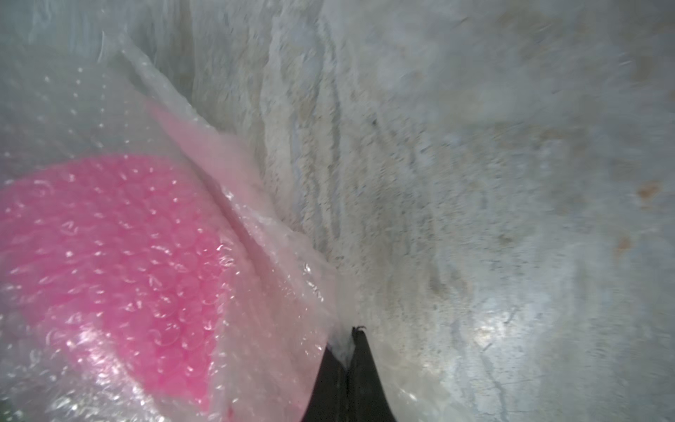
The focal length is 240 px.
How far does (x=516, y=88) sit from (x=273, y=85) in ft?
0.488

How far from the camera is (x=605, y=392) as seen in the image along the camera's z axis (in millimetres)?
121

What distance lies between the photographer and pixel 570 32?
0.125m

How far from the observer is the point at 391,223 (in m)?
0.144

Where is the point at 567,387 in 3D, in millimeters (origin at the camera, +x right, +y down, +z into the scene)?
(118, 88, 124)

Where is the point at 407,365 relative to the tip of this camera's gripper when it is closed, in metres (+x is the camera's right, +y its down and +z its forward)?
(0.038, 0.036, 0.046)

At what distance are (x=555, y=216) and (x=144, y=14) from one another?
1.052 feet

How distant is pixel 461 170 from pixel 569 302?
8.5 centimetres

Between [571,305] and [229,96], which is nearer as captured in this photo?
[571,305]

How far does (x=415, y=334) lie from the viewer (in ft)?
0.462

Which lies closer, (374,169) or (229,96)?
(374,169)

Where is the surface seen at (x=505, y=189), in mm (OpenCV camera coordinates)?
(90, -10, 131)

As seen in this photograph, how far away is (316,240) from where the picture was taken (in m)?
0.155

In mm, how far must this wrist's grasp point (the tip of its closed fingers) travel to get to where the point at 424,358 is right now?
72

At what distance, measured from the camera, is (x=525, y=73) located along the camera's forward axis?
13.0 cm

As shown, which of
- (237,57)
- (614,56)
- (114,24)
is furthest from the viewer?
(114,24)

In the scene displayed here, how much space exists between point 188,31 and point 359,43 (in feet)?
0.446

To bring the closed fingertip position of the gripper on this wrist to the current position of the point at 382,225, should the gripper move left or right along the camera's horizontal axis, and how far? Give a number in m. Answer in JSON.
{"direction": "right", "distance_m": 0.024}

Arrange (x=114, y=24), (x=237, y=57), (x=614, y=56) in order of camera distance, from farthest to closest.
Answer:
(x=114, y=24)
(x=237, y=57)
(x=614, y=56)

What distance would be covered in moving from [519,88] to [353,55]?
0.097m

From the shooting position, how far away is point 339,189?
0.498ft

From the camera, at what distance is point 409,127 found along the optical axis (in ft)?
0.468

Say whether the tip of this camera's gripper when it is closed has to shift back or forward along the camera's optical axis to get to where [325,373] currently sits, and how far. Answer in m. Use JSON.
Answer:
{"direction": "back", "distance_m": 0.025}

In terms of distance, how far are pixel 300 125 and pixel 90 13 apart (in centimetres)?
22.4

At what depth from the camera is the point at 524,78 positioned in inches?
5.11

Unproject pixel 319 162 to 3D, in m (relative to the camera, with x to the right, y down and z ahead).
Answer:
(-0.015, -0.028, 0.155)
